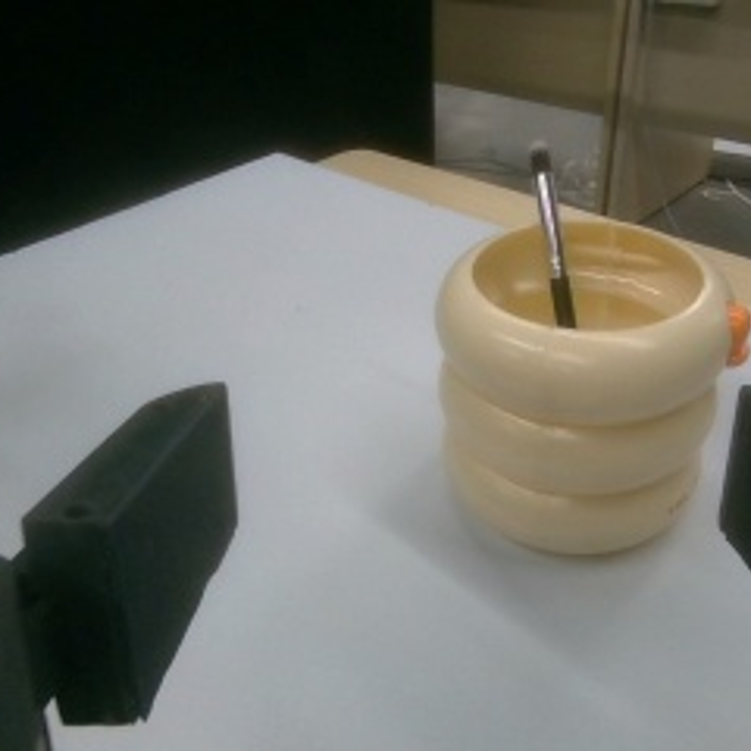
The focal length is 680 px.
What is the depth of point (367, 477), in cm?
29.5
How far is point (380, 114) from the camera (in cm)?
122.6
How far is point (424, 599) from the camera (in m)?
0.246
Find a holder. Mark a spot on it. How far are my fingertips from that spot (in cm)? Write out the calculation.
Where the fingertips would meet: at (468, 427), depth: about 11.2 cm
Holder: at (583, 411), depth: about 20.7 cm
Ahead = object depth - fingertip depth = 20.7 - 11.2 = 9.5 cm
Right of the fingertips: about 4.3 cm
Down from the fingertips: about 0.2 cm
Distance = sqrt(ahead^2 + right^2 + down^2) = sqrt(9.5^2 + 4.3^2 + 0.2^2) = 10.4 cm
